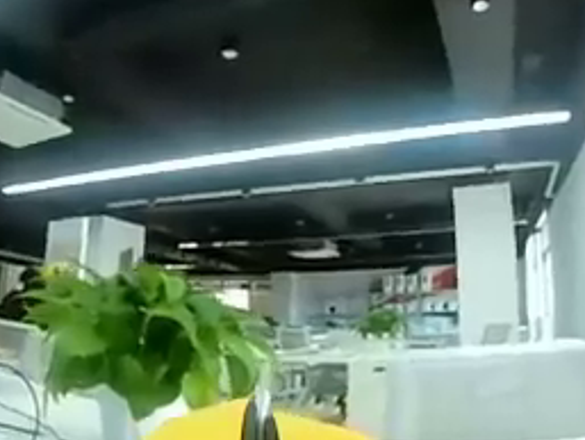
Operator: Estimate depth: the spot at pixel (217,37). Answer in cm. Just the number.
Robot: 294.4
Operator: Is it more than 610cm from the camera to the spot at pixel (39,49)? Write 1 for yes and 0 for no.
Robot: 0
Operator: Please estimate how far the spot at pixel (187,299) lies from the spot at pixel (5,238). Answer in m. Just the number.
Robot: 5.506
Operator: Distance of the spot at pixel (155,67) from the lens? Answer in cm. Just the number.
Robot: 321.7
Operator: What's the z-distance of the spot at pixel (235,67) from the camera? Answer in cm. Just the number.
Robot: 324.6
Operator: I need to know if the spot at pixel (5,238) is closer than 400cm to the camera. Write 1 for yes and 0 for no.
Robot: 0
